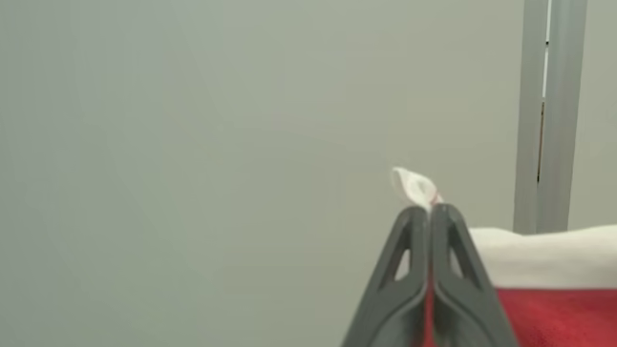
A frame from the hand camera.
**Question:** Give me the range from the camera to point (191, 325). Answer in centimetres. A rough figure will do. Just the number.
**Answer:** 54

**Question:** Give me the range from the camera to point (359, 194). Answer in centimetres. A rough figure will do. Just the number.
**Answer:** 51

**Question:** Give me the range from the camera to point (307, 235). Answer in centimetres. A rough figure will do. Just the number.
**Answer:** 52

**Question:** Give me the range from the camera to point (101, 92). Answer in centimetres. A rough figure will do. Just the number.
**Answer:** 49

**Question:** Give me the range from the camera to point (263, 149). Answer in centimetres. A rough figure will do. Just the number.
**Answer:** 50

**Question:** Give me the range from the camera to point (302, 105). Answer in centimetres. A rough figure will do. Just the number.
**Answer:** 49

